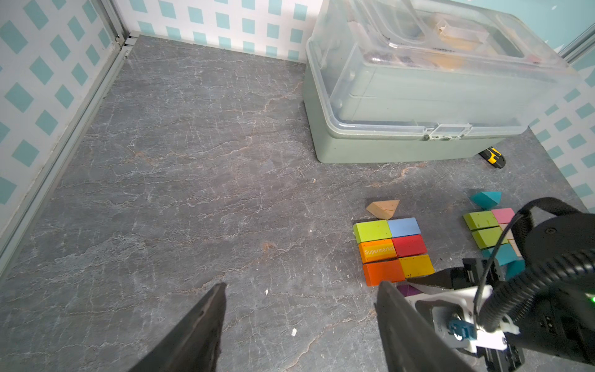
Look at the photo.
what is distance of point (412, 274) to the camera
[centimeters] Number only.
33.5
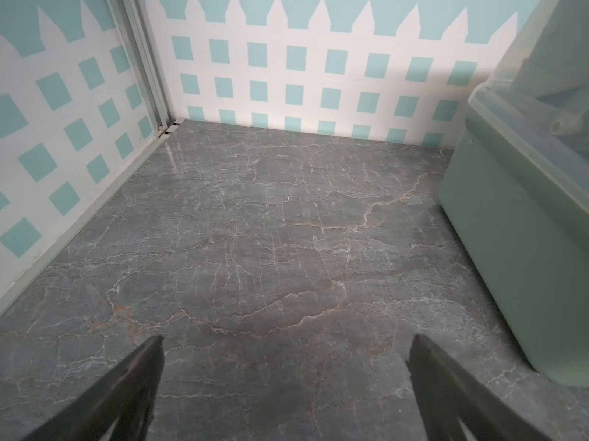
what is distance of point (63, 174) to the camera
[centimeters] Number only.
29.7
